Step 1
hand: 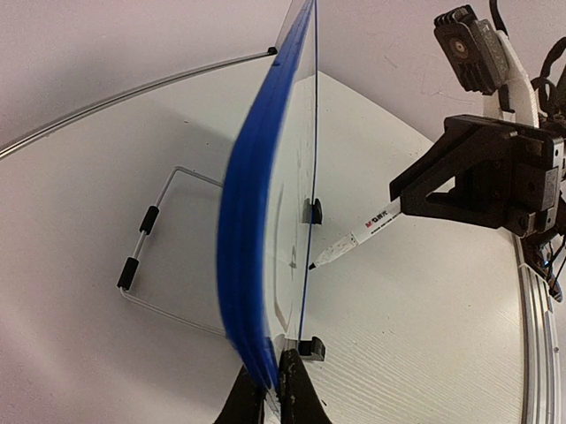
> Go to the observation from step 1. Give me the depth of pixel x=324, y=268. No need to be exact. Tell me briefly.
Somewhere near 31 centimetres.
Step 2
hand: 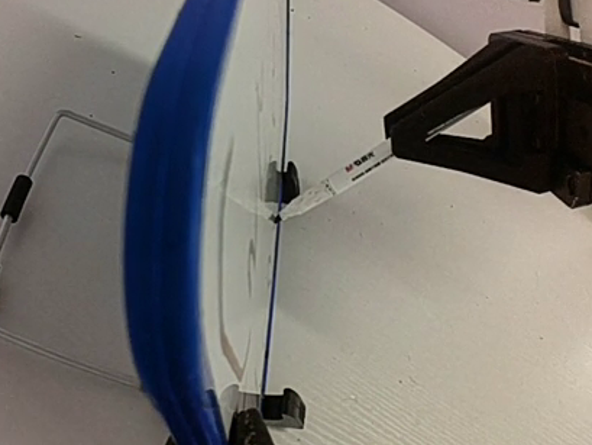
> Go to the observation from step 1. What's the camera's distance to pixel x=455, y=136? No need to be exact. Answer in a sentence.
I'd say 18 centimetres.
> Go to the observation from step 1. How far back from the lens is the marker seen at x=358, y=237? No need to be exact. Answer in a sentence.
The depth is 18 centimetres.
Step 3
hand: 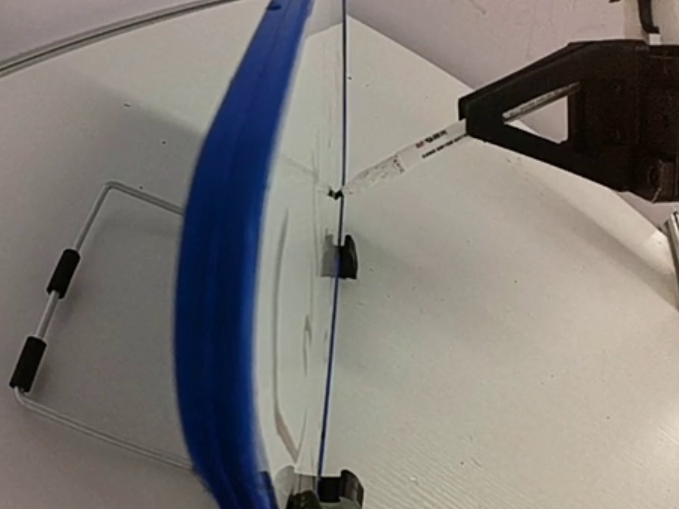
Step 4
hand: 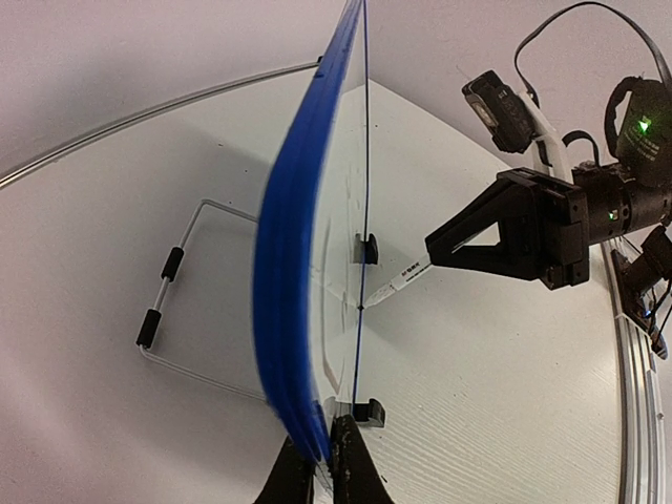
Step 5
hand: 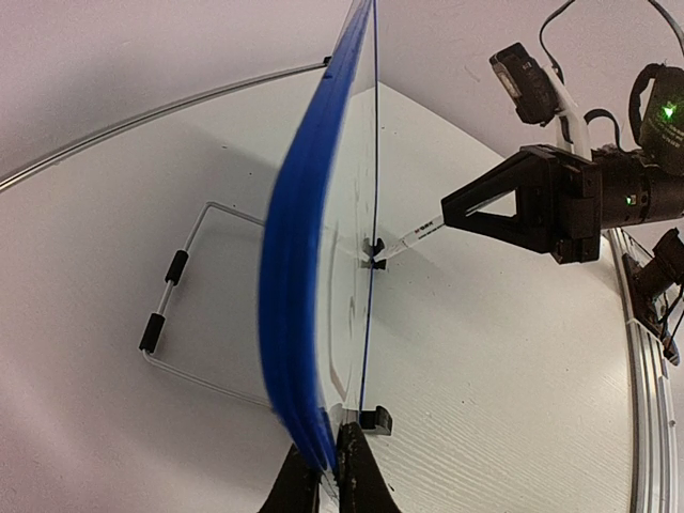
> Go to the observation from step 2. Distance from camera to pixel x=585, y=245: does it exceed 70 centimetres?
nope
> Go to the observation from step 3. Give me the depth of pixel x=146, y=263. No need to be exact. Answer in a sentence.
Its depth is about 29 centimetres.
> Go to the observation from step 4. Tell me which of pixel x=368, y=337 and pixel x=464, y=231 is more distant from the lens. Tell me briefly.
Pixel x=368, y=337, by depth.
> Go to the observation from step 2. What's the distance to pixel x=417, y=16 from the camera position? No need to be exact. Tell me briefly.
Maybe 72 centimetres.
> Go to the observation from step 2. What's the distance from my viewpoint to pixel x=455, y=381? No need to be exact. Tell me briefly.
Estimated at 32 centimetres.
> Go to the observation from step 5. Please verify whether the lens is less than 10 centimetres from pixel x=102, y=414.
nope
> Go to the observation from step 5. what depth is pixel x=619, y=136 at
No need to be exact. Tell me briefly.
Roughly 55 centimetres.
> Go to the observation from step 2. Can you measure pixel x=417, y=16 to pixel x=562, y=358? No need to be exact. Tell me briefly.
56 centimetres
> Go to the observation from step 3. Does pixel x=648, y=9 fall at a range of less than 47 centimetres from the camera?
yep
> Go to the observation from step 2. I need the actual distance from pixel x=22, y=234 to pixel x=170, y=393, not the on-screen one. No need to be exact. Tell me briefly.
Straight line: 24 centimetres.
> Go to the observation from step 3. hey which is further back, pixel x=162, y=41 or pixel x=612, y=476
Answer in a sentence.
Pixel x=162, y=41, it's more distant.
